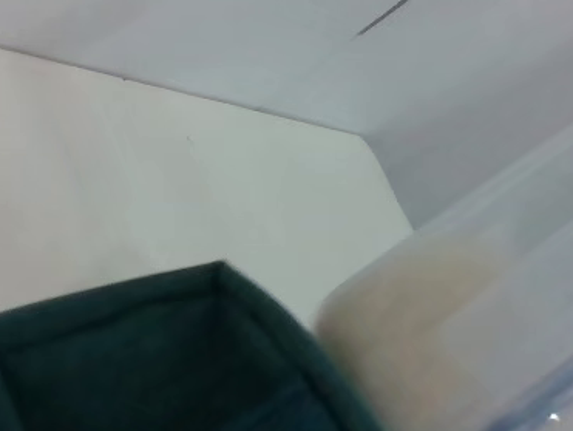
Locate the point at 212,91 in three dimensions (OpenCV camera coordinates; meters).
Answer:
(-0.055, -0.091, 0.699)

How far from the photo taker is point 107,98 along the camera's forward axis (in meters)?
0.596

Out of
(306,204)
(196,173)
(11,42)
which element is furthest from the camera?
(306,204)

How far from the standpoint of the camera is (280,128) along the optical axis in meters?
0.791

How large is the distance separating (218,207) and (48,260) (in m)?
0.186

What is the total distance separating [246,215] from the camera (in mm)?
674

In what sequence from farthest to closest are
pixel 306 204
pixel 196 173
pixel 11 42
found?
pixel 306 204 → pixel 196 173 → pixel 11 42

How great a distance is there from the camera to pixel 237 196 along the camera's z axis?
0.676 meters

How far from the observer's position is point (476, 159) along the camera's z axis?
117.9cm

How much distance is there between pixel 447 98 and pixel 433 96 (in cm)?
2.7

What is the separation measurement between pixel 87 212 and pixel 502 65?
20.39 inches

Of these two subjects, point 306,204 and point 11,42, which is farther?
point 306,204

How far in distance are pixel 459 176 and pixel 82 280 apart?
2.638ft

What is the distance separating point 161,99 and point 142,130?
0.149 ft

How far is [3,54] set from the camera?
52.8cm

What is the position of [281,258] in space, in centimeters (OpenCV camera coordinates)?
(-0.3, 3.2, 68.7)

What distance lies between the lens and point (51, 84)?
55.4cm

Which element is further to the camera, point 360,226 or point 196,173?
point 360,226

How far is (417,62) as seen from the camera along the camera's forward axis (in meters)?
0.817

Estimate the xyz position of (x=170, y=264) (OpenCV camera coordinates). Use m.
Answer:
(-0.070, 0.030, 0.567)

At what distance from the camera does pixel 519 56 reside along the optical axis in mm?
908

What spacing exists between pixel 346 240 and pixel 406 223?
153 millimetres

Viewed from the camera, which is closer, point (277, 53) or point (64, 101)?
point (64, 101)
